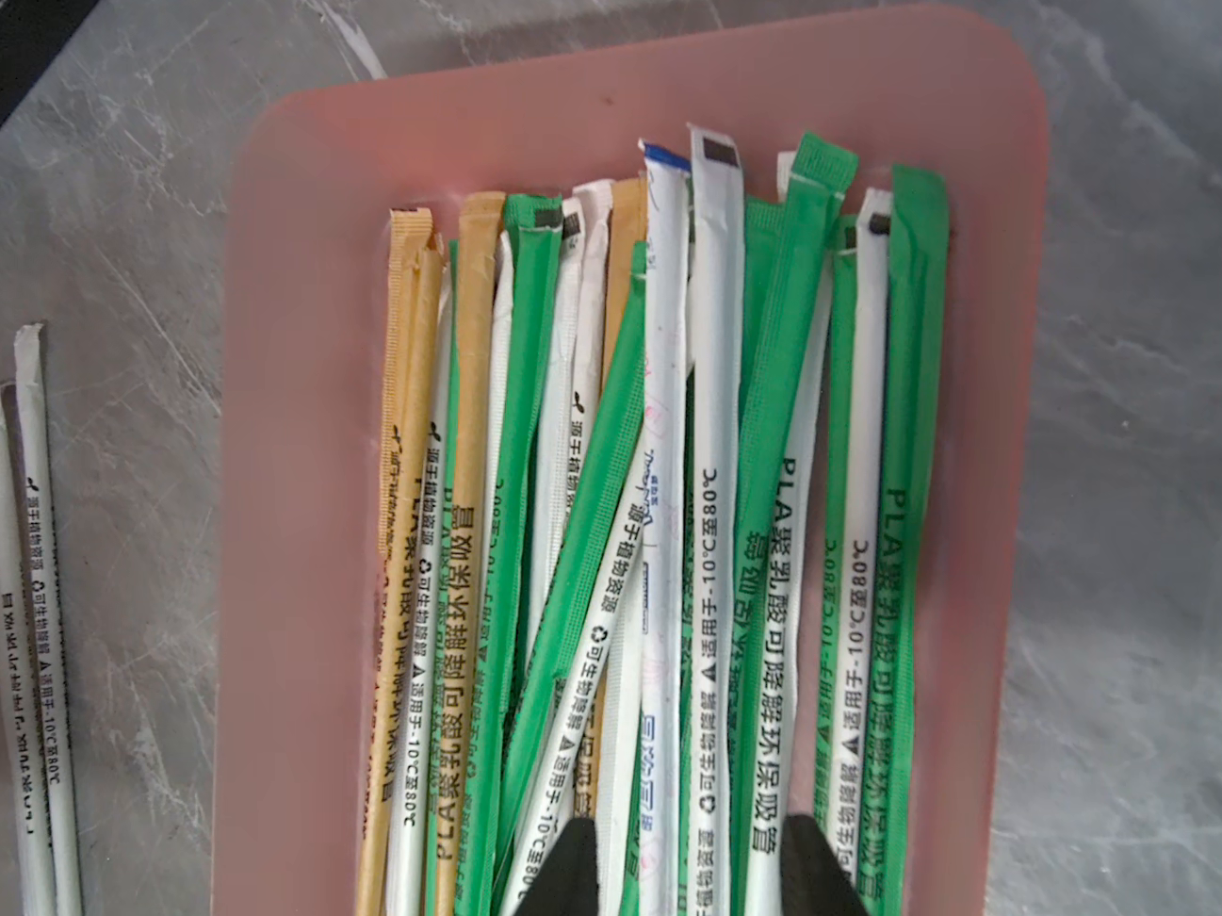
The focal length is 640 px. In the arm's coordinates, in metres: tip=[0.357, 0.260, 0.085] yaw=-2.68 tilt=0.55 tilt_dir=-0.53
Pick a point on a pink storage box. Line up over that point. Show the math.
Pink storage box: at (573, 120)
Spot straight below the gripper: (777, 712)
Error right in the image ~ -0.047 m
Error up in the image ~ 0.133 m
Image right, in the arm's axes = (cos(yaw), sin(yaw)) = (cos(-2.68), sin(-2.68)) = (-0.895, -0.445)
Image up, in the arm's axes = (-sin(yaw), cos(yaw)) = (0.445, -0.895)
Move = error right * image right + error up * image up = -0.047 * (-0.895, -0.445) + 0.133 * (0.445, -0.895) = (0.101, -0.098) m
New position = tip + move = (0.357, 0.260) + (0.101, -0.098) = (0.458, 0.162) m
Length of the move = sqrt(0.101**2 + (-0.098)**2) = 0.141 m
Lined up already (within 0.02 m)? 0.141 >= 0.02, so no
